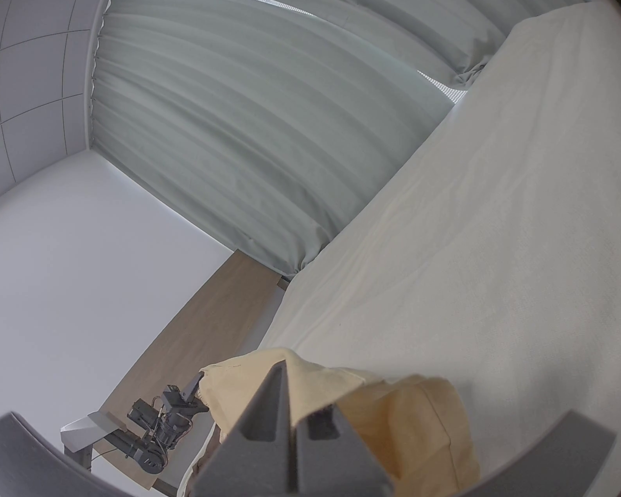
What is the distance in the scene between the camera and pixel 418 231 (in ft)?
1.380

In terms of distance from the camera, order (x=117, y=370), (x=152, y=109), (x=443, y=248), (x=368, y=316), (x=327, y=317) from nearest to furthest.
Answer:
(x=443, y=248), (x=368, y=316), (x=327, y=317), (x=117, y=370), (x=152, y=109)

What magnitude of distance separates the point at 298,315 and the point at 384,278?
17.92 inches

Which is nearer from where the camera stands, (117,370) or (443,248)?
(443,248)

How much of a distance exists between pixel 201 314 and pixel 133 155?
4.485 ft

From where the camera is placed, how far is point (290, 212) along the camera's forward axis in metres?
1.164

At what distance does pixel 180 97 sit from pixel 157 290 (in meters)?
1.167

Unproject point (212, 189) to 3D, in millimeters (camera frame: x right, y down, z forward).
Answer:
(-640, -392, 1215)

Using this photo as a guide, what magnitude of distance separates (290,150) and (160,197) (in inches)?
44.09

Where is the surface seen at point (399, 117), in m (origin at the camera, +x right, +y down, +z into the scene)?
(0.394, -0.567, 0.764)

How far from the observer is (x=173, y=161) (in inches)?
44.80

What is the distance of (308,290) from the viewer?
92.3 centimetres

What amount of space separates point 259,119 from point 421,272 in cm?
99.6

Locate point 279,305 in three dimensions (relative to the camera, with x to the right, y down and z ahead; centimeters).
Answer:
(-20.8, 38.4, 131.6)

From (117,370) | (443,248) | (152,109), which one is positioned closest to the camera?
(443,248)

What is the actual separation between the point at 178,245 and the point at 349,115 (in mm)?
1320

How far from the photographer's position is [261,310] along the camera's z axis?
4.001 ft

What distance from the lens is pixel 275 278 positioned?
142.4 centimetres

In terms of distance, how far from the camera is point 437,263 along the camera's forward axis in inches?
12.14

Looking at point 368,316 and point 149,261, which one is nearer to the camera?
point 368,316

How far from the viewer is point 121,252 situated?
3.288ft

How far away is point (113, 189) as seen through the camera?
1.195 metres

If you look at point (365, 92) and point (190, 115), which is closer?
point (365, 92)
